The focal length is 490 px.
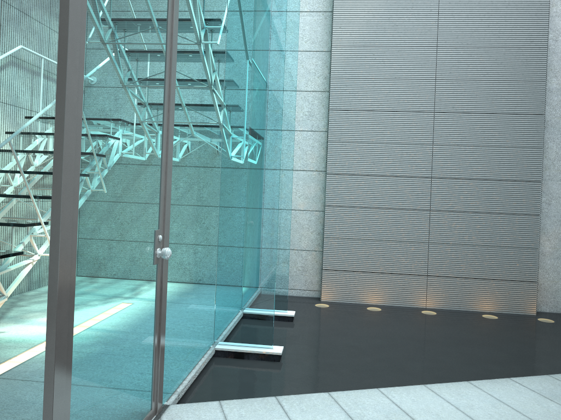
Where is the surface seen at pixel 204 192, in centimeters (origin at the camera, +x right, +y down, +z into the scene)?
(-42, 0, 272)

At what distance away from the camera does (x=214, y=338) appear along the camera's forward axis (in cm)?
308

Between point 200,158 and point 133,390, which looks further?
point 200,158

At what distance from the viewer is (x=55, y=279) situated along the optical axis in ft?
4.21

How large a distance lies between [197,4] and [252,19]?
68 cm

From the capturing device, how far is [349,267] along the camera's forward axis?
468 centimetres

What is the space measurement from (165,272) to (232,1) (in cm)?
184

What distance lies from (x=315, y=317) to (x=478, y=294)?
163 centimetres

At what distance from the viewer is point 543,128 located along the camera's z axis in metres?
4.49

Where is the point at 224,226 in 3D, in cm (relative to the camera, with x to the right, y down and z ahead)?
(-35, 21, 307)

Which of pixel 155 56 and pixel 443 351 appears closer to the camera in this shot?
pixel 155 56

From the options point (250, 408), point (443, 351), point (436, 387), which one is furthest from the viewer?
point (443, 351)

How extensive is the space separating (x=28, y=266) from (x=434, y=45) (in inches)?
153

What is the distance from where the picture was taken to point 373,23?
466 cm

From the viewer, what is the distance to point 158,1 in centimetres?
193

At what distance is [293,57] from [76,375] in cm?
312

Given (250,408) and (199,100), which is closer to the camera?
(250,408)

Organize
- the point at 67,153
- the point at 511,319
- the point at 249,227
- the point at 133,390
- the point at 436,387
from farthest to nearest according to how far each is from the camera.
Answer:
the point at 511,319, the point at 249,227, the point at 436,387, the point at 133,390, the point at 67,153

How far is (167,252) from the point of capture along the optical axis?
2.01 m

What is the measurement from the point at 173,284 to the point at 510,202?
3.49m

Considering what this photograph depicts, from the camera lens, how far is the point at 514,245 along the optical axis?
14.8 feet

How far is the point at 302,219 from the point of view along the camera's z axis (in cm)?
491

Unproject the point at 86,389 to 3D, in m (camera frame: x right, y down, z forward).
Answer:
(-0.59, 0.60, 1.48)
